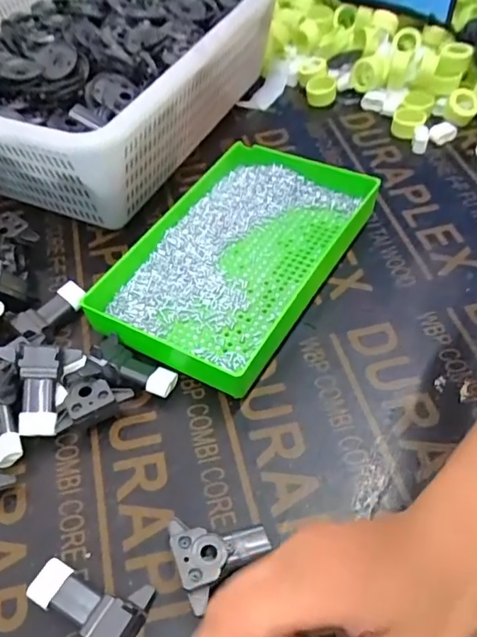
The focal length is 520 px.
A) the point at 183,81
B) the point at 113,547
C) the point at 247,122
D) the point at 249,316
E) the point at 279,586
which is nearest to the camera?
the point at 279,586

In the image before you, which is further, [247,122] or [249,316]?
[247,122]

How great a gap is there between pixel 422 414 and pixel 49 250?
1.197 feet

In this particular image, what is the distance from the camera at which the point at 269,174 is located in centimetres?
52.1

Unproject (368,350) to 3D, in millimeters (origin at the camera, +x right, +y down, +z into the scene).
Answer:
(101, 27, 413)

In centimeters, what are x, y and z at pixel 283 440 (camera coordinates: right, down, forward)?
(3.1, 8.8, 36.2)

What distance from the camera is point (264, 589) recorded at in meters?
0.187

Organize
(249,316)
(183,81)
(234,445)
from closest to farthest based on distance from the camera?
(234,445) < (249,316) < (183,81)

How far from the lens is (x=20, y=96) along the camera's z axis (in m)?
0.524

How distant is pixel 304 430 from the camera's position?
0.367 metres

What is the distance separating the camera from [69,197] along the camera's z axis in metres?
0.493

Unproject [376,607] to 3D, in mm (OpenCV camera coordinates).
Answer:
(51, 106, 180)

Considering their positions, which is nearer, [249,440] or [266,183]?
[249,440]

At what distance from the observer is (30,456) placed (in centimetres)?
36.1

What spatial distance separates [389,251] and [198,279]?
0.174 m

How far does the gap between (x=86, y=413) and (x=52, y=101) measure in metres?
0.325

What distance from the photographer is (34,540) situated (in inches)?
12.58

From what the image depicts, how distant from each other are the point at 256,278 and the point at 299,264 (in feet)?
0.134

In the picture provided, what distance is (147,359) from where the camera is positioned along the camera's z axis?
40.1 centimetres

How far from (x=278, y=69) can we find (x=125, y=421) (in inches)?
20.09

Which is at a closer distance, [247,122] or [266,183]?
[266,183]

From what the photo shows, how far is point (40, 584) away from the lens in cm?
28.4

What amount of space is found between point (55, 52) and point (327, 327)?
0.395 meters
